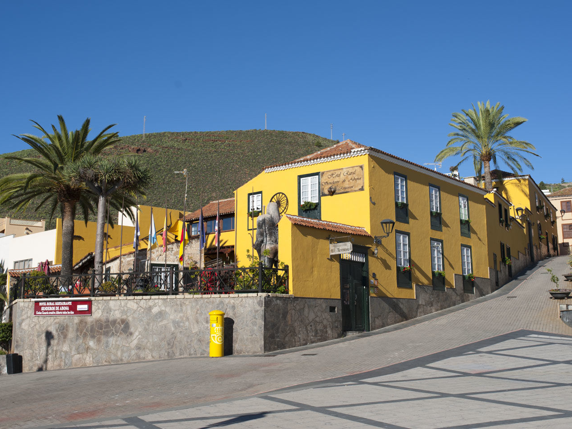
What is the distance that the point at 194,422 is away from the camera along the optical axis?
26.5 ft

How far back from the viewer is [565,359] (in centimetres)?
1282

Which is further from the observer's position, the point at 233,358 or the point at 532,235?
the point at 532,235

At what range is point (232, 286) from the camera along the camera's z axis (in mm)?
17471

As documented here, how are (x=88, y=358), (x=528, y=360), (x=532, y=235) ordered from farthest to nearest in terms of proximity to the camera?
(x=532, y=235), (x=88, y=358), (x=528, y=360)

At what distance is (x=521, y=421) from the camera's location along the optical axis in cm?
737

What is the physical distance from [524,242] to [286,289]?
2736 cm

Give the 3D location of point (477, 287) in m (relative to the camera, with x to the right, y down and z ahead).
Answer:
(9.73, 3.69, 27.22)

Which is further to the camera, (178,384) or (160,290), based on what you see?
(160,290)

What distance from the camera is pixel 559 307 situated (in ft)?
65.7

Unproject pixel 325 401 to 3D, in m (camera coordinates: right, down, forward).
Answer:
(0.67, 3.16, 9.14)

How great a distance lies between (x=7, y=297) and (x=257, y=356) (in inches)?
725

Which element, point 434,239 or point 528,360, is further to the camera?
point 434,239

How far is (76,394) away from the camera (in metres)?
12.0

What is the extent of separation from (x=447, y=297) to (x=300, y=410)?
17.9 m

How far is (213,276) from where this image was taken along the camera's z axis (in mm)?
17592

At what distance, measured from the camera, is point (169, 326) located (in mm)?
17351

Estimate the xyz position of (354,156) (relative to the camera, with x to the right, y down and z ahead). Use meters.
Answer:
(2.82, -2.38, 22.14)

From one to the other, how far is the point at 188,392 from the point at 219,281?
21.2 ft

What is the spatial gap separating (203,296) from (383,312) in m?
7.49

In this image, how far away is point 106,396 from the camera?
1137 centimetres

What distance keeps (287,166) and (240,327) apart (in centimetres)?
994

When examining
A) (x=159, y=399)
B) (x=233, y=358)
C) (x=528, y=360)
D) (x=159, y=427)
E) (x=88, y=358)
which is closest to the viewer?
(x=159, y=427)
